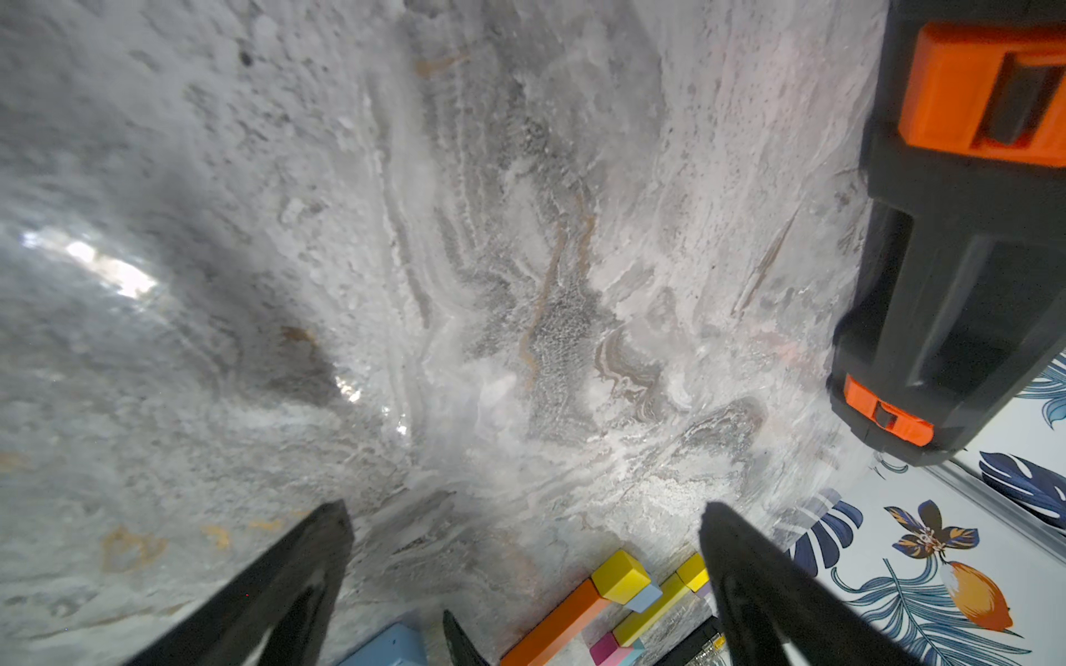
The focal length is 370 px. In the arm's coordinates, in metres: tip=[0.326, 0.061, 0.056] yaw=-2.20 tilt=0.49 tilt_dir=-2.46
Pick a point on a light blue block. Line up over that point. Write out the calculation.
Light blue block: pixel (397, 641)
Going straight down, the gripper lands at: (461, 398)
Gap right in the picture ≈ -0.048 m
Gap up in the picture ≈ -0.126 m
Picture right, in the arm's axes = (cos(yaw), sin(yaw)) = (cos(-2.20), sin(-2.20)) = (-0.589, -0.808)
Picture up, in the arm's axes = (-sin(yaw), cos(yaw)) = (0.808, -0.589)
Move = gap right * picture right + gap up * picture up = -0.048 * (-0.589, -0.808) + (-0.126) * (0.808, -0.589) = (-0.074, 0.113) m
Goal = tip + move = (0.326, 0.061) + (-0.074, 0.113) = (0.252, 0.174) m
Length of the move = sqrt((-0.074)^2 + 0.113^2) = 0.135 m
Already lined up (within 0.02 m)? 0.135 >= 0.02, so no
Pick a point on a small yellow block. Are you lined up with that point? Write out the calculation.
Small yellow block: pixel (694, 576)
Going straight down, the gripper lands at: (461, 398)
Gap right in the picture ≈ 0.213 m
Gap up in the picture ≈ -0.331 m
Picture right, in the arm's axes = (cos(yaw), sin(yaw)) = (cos(-2.20), sin(-2.20)) = (-0.589, -0.808)
Picture up, in the arm's axes = (-sin(yaw), cos(yaw)) = (0.808, -0.589)
Move = gap right * picture right + gap up * picture up = 0.213 * (-0.589, -0.808) + (-0.331) * (0.808, -0.589) = (-0.393, 0.023) m
Goal = tip + move = (0.326, 0.061) + (-0.393, 0.023) = (-0.067, 0.084) m
Length of the move = sqrt((-0.393)^2 + 0.023^2) = 0.394 m
Lined up (within 0.02 m)? 0.394 >= 0.02, so no
